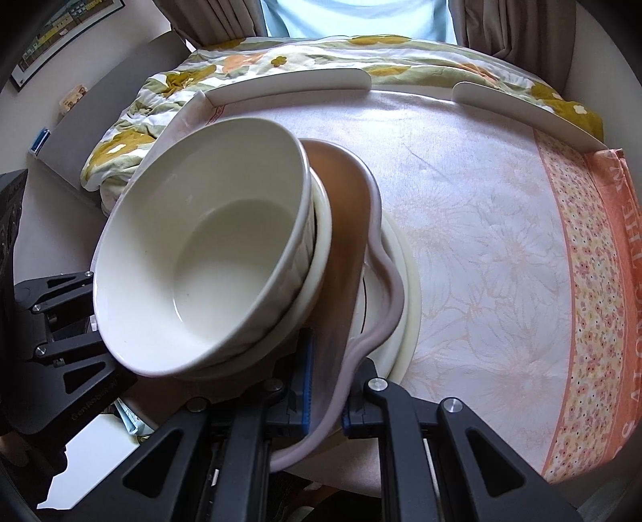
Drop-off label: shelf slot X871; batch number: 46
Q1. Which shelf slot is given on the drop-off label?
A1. The shelf slot is X871.

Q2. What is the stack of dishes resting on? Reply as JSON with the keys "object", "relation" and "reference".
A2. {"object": "stack of dishes", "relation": "on", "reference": "cloth-covered table"}

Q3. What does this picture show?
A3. A stack of dishes sits on a cloth-covered table in front of a black gripper, with a bed and curtains in the background.

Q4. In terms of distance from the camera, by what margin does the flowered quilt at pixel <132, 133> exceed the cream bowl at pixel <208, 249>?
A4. Close to 49.3 cm.

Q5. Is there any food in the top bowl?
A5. No, it's empty.

